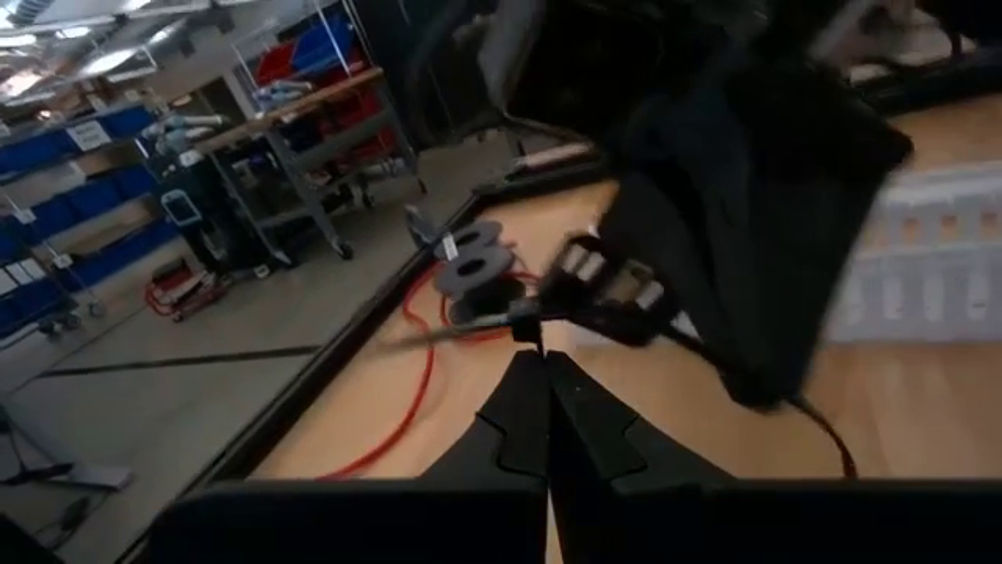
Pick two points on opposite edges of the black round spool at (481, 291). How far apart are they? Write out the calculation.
True size ≈ 5.6 cm
Edge pixels: (468, 251), (489, 314)
Size in pixels = √((489 − 468)² + (314 − 251)²) = 66 px
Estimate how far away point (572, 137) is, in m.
0.169
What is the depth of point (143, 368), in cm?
281.9
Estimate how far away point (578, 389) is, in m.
0.086
